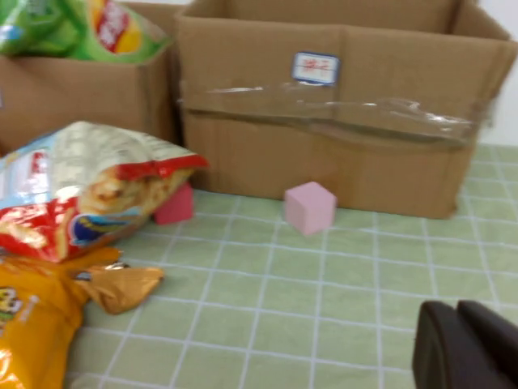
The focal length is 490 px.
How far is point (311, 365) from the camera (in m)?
0.37
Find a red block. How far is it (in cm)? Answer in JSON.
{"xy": [174, 205], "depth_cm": 48.3}
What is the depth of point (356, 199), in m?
0.51
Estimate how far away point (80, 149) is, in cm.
40.0
